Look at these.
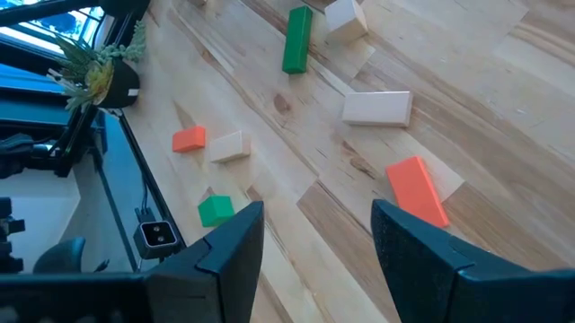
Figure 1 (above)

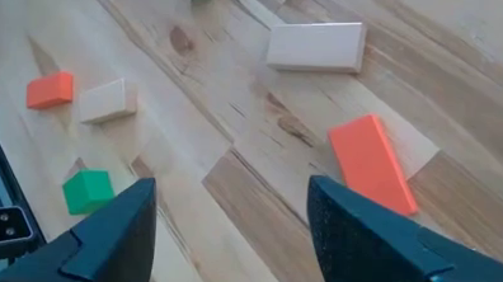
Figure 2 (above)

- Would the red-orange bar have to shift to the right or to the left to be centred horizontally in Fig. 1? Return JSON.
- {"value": "right"}
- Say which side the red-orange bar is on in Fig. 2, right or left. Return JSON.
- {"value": "left"}
